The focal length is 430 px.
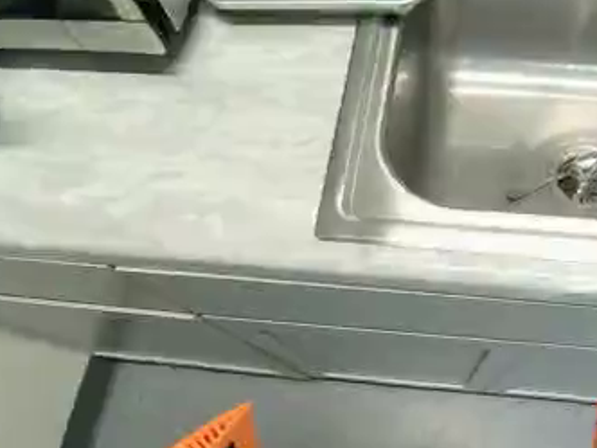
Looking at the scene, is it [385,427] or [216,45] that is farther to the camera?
[385,427]

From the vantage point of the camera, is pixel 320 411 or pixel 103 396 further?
pixel 103 396

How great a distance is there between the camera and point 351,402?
1.10 meters

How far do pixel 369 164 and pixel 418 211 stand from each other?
6.8 cm

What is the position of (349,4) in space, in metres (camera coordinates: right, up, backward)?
(0.057, 0.218, -0.489)

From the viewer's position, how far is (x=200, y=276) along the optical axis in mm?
439

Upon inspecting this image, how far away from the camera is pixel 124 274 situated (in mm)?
472

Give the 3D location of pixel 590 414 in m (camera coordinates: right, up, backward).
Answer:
(0.746, -0.484, -0.913)

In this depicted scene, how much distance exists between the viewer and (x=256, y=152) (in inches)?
18.08

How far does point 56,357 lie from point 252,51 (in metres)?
0.98

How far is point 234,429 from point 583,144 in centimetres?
65.6

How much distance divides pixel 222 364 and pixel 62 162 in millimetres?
734

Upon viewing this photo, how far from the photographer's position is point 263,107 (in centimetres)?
48.3

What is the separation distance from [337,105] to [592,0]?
414 mm

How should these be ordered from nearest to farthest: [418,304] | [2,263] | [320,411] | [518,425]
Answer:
1. [418,304]
2. [2,263]
3. [518,425]
4. [320,411]

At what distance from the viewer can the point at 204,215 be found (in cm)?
44.1

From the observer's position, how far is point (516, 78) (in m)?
0.66

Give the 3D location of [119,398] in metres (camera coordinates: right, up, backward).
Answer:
(-0.474, -0.477, -1.270)

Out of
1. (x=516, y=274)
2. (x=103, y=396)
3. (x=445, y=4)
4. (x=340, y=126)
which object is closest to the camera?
(x=516, y=274)

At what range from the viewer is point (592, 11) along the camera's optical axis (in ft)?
1.89

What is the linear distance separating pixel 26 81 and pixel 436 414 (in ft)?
3.25

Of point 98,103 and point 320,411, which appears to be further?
point 320,411

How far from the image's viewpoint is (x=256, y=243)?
41.3 centimetres
